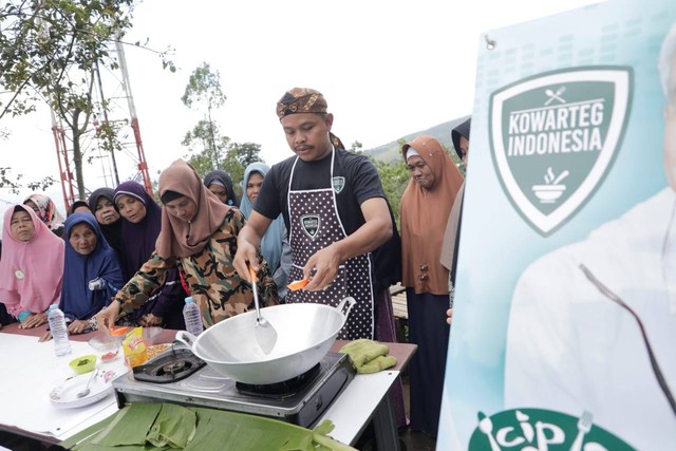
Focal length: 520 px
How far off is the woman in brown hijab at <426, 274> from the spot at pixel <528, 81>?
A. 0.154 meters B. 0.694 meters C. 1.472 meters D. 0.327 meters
C
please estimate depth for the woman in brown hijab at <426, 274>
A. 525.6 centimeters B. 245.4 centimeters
B
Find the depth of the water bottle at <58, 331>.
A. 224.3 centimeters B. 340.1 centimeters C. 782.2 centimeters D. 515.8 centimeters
A
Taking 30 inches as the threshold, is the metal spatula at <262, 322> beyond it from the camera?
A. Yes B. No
A
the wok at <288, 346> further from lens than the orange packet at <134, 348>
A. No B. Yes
A
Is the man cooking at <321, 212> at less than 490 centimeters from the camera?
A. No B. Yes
B
